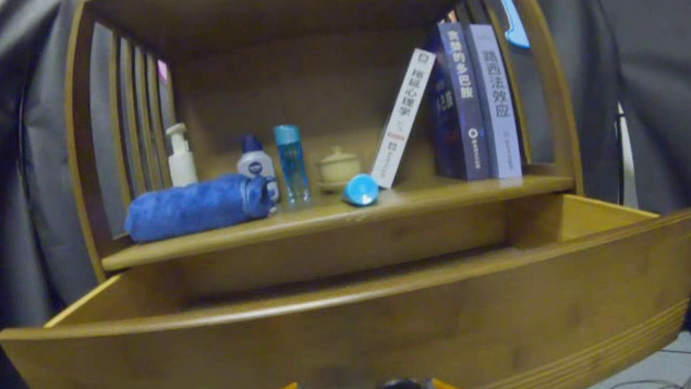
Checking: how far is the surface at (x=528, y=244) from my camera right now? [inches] 17.2 in
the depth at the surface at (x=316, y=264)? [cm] 48.4 cm
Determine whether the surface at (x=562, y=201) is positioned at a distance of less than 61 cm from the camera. Yes
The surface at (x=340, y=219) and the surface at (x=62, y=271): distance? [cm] 66.2 cm
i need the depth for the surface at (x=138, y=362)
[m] 0.157 m
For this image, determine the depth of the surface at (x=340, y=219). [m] 0.329 m
